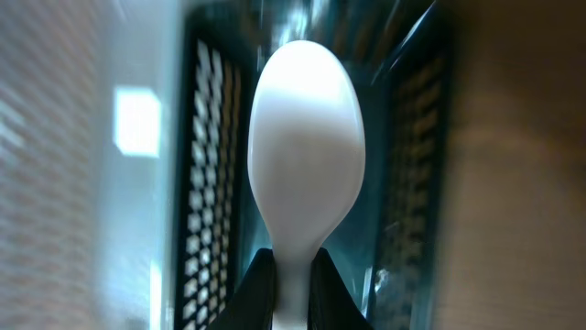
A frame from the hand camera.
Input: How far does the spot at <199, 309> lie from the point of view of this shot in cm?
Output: approx. 16.8 cm
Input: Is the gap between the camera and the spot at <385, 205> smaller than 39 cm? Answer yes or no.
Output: yes
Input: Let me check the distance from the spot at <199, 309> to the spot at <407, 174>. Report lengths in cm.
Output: approx. 15.7 cm
